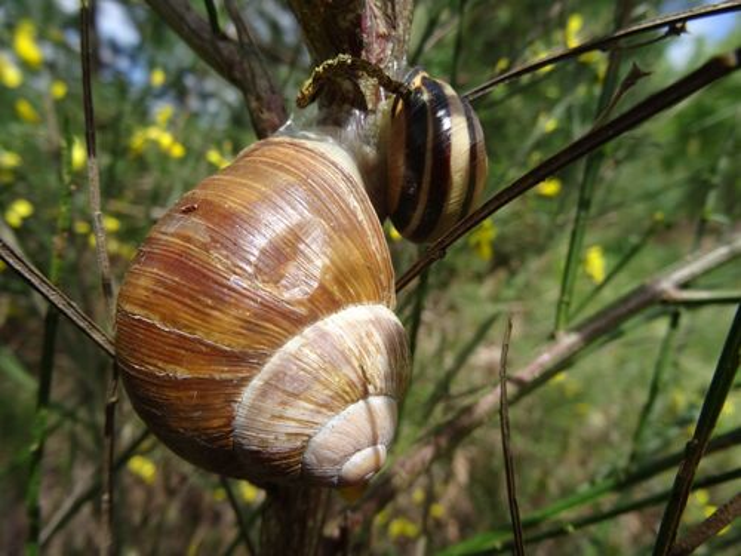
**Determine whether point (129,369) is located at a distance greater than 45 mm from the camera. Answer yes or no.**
yes

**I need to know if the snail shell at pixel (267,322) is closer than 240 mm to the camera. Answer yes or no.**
yes

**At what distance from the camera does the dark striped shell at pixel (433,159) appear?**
107 mm

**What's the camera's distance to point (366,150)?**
113 mm

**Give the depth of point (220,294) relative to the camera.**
96 mm

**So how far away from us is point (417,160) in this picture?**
108 mm

